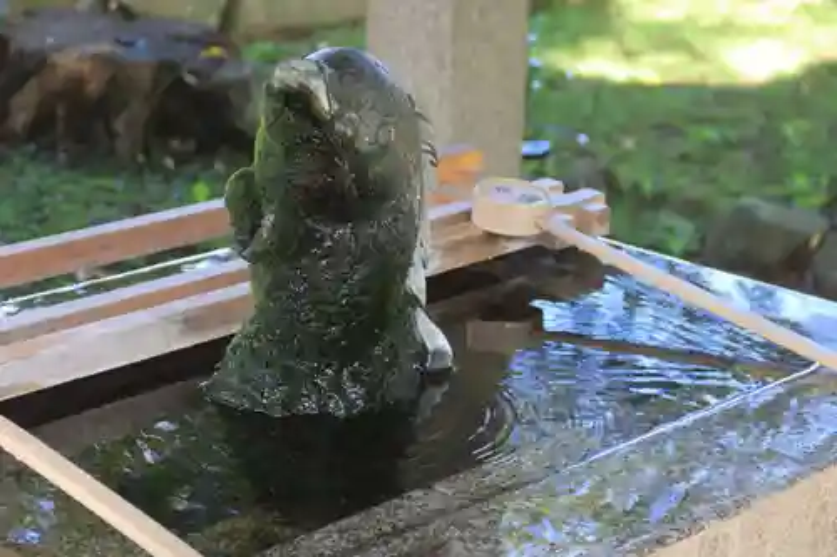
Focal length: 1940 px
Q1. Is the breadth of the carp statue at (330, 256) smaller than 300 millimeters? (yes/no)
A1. Yes

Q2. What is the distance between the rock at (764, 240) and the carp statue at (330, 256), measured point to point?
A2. It comes to 237.9 centimeters.

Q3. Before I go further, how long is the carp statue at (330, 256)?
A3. Maybe 45.9 centimeters.

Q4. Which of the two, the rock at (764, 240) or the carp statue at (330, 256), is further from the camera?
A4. That's the rock.

